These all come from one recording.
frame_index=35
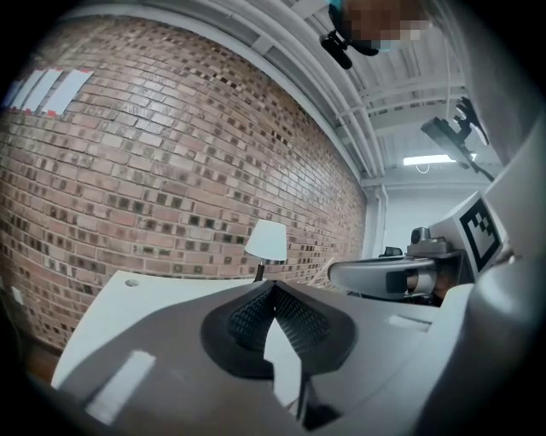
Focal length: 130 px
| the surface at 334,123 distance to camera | 172.4 cm |
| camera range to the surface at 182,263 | 51.9 cm |
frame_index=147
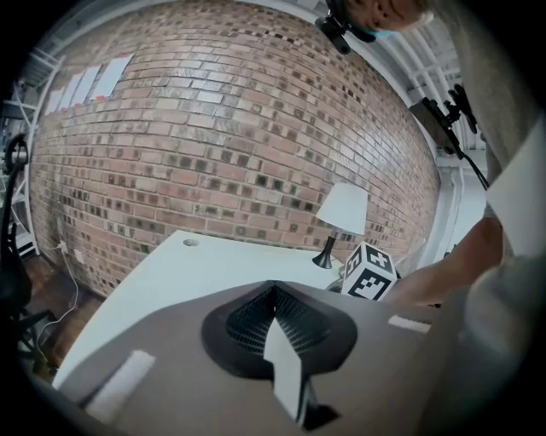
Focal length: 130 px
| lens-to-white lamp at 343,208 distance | 44.0 cm |
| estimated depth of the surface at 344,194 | 44.6 cm |
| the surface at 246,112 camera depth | 45.3 cm |
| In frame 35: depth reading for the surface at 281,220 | 91.8 cm |
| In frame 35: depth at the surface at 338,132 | 176.9 cm |
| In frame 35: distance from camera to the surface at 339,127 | 175.7 cm |
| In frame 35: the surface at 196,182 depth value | 55.7 cm |
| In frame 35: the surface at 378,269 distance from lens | 8.9 cm |
